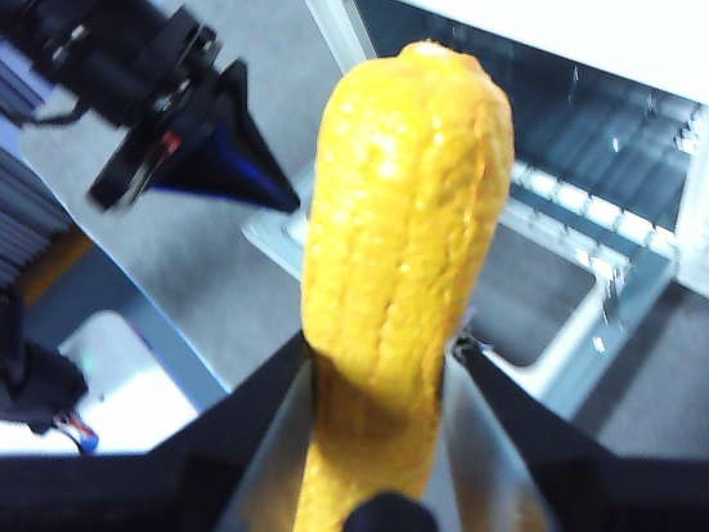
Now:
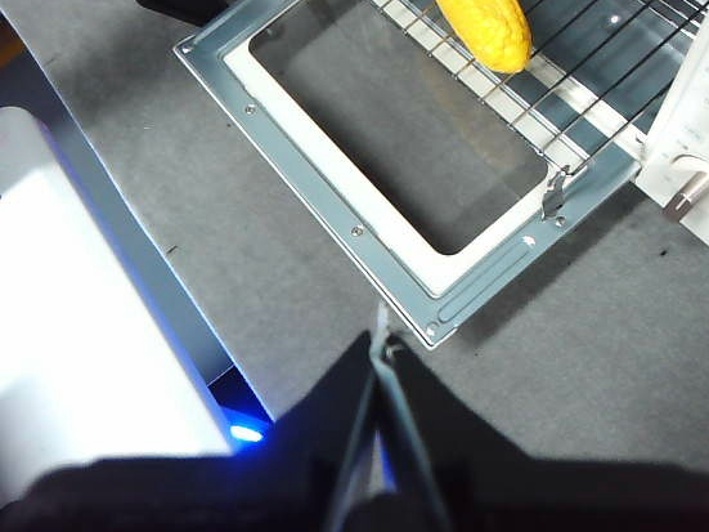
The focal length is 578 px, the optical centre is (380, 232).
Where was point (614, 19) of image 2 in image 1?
[615, 143]
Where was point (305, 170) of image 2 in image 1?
hidden
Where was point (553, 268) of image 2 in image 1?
[625, 370]
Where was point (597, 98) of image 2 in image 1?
[621, 210]
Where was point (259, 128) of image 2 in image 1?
hidden
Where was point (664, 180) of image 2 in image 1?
[702, 272]
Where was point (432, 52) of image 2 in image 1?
hidden
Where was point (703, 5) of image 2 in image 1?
[689, 119]
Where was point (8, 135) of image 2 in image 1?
[105, 341]
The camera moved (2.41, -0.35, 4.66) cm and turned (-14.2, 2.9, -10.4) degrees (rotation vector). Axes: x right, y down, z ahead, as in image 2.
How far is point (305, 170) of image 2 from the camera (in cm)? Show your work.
In image 1: hidden, so can't triangulate
Depth ≈ 37.7 cm
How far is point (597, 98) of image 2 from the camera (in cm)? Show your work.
In image 1: (621, 210)
Lens distortion: small
With the camera's turn undone = (621, 210) rotated by (14.2, -2.9, 10.4) degrees = (607, 108)
Parallax in x = 607 - 597 = 10 px
Pixels from centre = 607 - 380 = 227 px
Depth = (focal length * move right - pixels from centre * move ahead) / parallax = (578 * 2.41 - 227 * 4.66) / 10 = (1392.98 - 1057.82) / 10 = 335.16 / 10 = 33.5 cm
